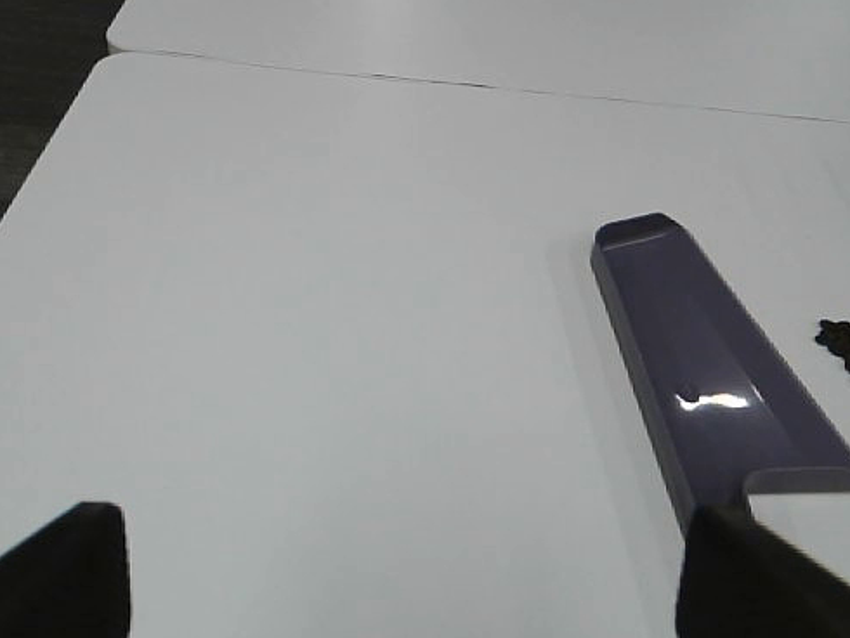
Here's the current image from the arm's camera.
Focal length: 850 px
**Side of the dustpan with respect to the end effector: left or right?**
Easy: right.

